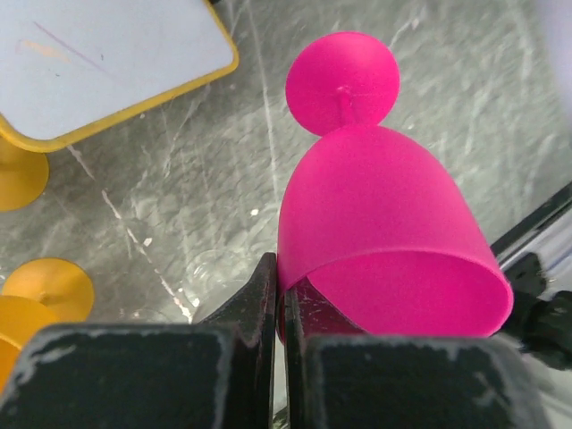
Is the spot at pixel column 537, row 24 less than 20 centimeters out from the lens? No.
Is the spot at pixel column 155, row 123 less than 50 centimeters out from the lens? Yes.
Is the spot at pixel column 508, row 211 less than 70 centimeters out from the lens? Yes.
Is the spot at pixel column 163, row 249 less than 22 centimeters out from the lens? No.
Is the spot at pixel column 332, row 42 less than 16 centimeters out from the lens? No.
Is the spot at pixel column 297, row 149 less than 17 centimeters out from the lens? No.
